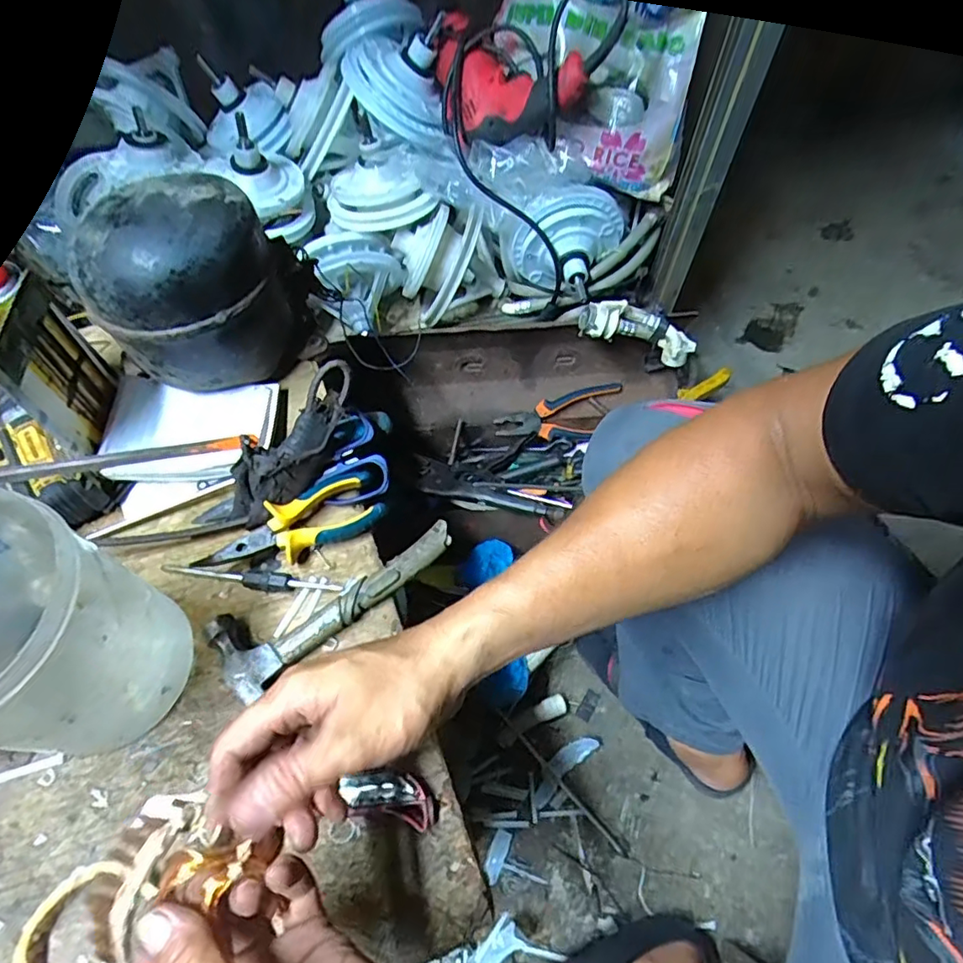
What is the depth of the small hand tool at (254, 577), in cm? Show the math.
Edges: (166, 572), (346, 588)
Actual size parallel to the image plane ~ 15.2 cm
Size in the image = sqrt((346 - 166)**2 + (588 - 572)**2) = 181 px
Focal length ~ 580 px
Distance = focal length * actual size / size in the image = 580 * 15.2 / 181 = 48.7 cm
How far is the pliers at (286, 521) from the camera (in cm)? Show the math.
Edges: (197, 562), (359, 492)
Actual size parallel to the image plane ~ 15.1 cm
Size in the image = sqrt((359 - 197)**2 + (562 - 492)**2) = 176 px
Distance = focal length * actual size / size in the image = 580 * 15.1 / 176 = 49.8 cm
